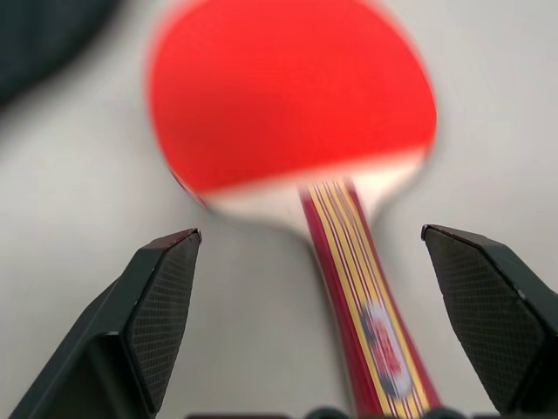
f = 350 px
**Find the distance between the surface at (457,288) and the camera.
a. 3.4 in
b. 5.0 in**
a.

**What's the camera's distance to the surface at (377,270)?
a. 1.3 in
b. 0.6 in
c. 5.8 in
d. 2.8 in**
c.

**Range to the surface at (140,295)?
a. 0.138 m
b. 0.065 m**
b.

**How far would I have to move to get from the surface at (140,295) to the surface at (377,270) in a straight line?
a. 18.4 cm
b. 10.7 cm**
b.

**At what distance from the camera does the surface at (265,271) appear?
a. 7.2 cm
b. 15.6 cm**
b.

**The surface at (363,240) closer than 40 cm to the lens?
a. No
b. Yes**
b.

